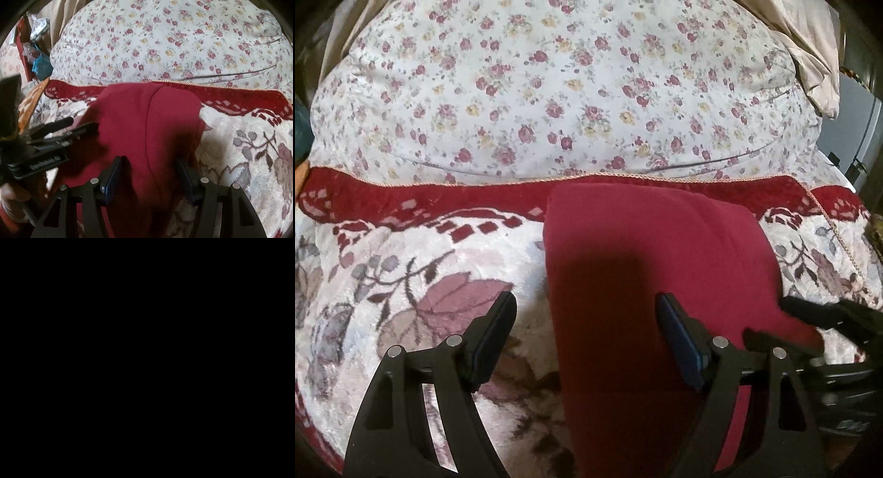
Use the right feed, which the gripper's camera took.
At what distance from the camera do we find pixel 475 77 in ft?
0.918

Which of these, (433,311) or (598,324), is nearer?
(598,324)

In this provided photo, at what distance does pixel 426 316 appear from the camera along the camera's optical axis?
14.9 centimetres

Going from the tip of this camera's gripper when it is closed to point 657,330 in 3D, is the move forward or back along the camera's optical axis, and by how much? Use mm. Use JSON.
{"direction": "back", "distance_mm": 23}

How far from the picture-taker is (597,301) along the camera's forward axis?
0.398 feet

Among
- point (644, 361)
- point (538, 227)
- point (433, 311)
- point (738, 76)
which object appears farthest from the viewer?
point (738, 76)

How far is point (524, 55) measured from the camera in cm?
27.3

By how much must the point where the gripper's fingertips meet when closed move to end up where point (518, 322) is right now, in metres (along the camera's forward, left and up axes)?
(0.031, 0.052, -0.028)

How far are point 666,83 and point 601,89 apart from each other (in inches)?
5.38

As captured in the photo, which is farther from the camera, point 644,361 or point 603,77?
point 603,77

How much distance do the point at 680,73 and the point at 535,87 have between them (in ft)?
0.937

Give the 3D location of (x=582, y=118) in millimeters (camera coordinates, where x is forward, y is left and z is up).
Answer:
(323, 6, 194)

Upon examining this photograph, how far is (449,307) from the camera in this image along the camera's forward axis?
0.525ft

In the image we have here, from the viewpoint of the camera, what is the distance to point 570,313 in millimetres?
120

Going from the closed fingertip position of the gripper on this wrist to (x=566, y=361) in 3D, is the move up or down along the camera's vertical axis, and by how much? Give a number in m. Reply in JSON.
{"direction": "down", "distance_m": 0.028}

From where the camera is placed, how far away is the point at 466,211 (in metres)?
0.270

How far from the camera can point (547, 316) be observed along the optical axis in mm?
168

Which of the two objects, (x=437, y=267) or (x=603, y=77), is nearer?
(x=437, y=267)

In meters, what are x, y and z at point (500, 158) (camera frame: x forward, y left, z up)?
(0.330, 0.139, 0.133)

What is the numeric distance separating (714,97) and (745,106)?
10.3cm

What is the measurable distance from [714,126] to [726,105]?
86 millimetres

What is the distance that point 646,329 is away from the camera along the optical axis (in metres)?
0.108

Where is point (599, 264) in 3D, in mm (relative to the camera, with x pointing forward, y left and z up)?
(136, -8, -14)

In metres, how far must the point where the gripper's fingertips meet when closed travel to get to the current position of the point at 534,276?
0.081

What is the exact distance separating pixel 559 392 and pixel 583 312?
64 mm

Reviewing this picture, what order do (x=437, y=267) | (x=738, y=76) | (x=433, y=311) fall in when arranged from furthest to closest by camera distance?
(x=738, y=76), (x=437, y=267), (x=433, y=311)

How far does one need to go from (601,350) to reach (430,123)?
1.377 feet
